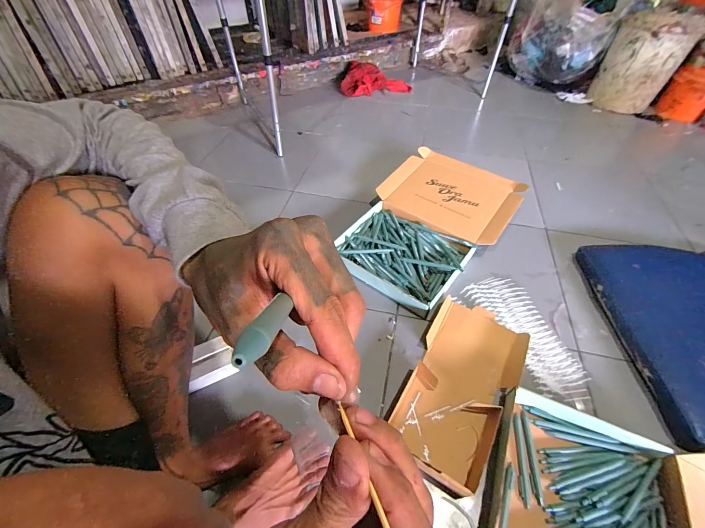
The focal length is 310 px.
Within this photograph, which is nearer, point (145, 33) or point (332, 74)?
point (145, 33)

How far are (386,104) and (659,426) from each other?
143.1 cm

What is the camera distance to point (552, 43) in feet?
4.595

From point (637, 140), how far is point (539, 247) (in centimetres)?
87.4

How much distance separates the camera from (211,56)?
133.6cm

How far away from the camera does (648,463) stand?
1.689 ft

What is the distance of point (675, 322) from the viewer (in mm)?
652

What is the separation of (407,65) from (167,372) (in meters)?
1.894

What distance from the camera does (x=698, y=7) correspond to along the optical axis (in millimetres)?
1124

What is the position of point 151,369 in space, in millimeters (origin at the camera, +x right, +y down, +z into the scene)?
(-221, 116, 337)

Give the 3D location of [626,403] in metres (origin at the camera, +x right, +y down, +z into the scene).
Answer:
(0.521, 0.265, 0.583)

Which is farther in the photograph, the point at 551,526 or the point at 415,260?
the point at 415,260

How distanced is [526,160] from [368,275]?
0.799 meters

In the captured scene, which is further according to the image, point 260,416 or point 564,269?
point 564,269

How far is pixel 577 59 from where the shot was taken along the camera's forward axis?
4.489ft

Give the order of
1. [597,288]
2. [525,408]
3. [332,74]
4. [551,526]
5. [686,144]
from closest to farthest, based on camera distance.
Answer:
[551,526] → [525,408] → [597,288] → [686,144] → [332,74]

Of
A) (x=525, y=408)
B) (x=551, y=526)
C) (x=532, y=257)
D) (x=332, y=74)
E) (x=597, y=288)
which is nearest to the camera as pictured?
(x=551, y=526)

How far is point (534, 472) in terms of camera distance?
519 millimetres

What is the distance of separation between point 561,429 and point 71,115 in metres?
0.810

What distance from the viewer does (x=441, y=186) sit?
939mm

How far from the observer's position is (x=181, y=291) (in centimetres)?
33.7

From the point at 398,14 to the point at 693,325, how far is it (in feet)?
6.098

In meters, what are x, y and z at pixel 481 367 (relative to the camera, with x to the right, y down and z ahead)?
(0.269, 0.216, 0.641)
